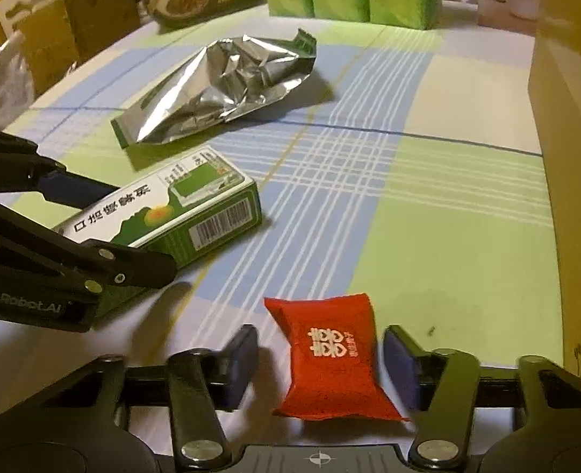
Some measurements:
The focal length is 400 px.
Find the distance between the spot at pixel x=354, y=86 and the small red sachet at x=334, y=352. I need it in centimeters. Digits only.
27.4

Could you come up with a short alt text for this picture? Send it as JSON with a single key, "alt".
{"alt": "Black robot grippers near a red packet, a green and white box and a silver packet on a plaid cloth"}

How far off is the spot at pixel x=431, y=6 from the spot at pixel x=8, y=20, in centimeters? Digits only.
138.9

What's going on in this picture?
A black gripper is positioned around a small red packet on a plaid cloth, while another black robot part reaches in by a green and white box with a shiny silver packet behind it.

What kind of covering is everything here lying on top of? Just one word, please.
Tablecloth

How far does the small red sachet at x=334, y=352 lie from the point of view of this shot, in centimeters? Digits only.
12.8

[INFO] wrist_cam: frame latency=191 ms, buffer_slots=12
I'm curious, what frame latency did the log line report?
191 ms

